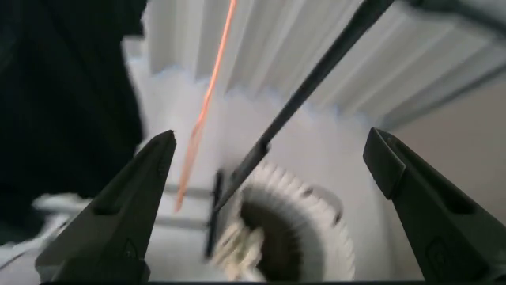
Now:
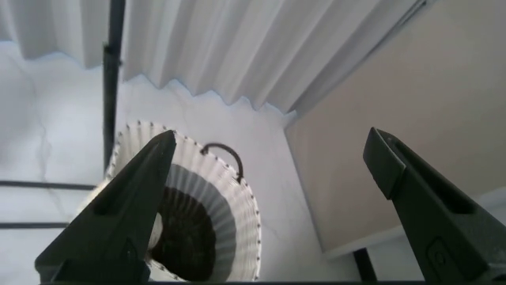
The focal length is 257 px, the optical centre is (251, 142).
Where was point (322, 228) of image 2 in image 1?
[402, 248]
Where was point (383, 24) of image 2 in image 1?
out of view
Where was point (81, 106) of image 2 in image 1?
[192, 118]
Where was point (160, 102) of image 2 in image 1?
[255, 112]
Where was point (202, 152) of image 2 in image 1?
[306, 191]
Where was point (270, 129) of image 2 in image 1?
[356, 139]
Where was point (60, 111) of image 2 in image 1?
[178, 123]
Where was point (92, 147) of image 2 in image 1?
[202, 156]
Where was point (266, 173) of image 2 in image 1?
[349, 186]
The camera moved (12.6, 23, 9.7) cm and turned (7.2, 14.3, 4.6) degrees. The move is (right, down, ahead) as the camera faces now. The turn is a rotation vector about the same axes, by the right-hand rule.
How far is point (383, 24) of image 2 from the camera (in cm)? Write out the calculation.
Same point in image 1: out of view, so can't triangulate
Estimated depth ≈ 120.3 cm
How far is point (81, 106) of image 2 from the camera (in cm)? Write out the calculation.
Same point in image 1: (192, 118)
Lens distortion: small
Without the rotation = (192, 118) rotated by (-7.2, -14.3, -4.6) degrees = (118, 158)
Parallax in y = 158 - 106 = 52 px
Pixels from centre = 158 - 142 = 16 px
Depth = (focal length · move down - pixels from centre · move ahead) / parallax = (257 · 23 - 16 · 9.7) / 52 = (5911 - 155.2) / 52 = 5755.8 / 52 = 110.7 cm
